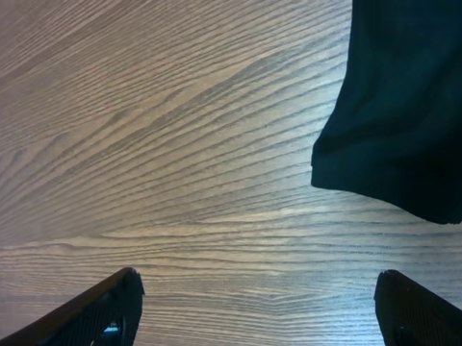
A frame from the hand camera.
side offset from the jaws to the black garment located at [441, 140] - right 114 mm
the black garment located at [441, 140] along-axis offset from fingertips - 114 mm
